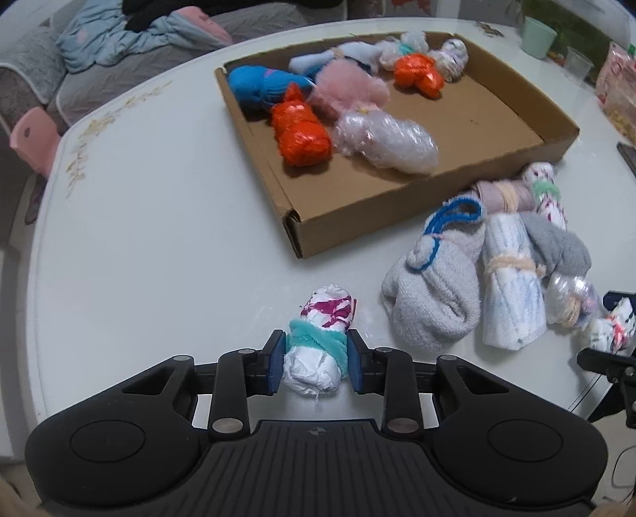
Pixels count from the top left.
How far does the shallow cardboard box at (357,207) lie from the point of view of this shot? 163 millimetres
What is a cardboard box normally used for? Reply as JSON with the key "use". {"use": "holding or carrying items"}
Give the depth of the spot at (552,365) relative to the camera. 154 millimetres
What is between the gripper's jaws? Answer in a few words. A white bundle with a teal band
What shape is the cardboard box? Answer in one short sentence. The cardboard box is rectangular.
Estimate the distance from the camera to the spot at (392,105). 259 millimetres
